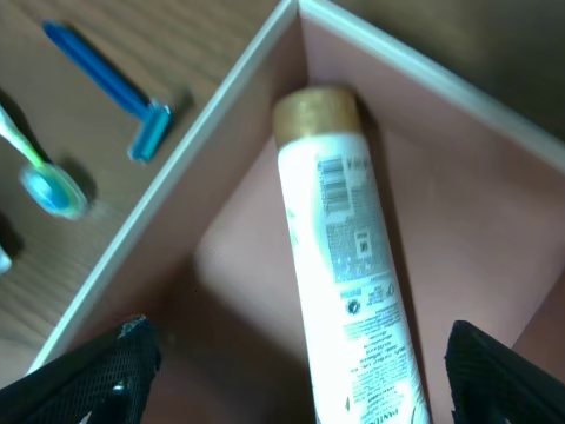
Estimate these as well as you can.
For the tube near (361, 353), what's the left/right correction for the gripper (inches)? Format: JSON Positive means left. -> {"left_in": -1.2}
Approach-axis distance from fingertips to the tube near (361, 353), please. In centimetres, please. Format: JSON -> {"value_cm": 6.9}
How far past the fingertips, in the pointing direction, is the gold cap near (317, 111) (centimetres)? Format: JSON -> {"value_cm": 12.7}
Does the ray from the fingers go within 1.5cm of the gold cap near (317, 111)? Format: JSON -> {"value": false}
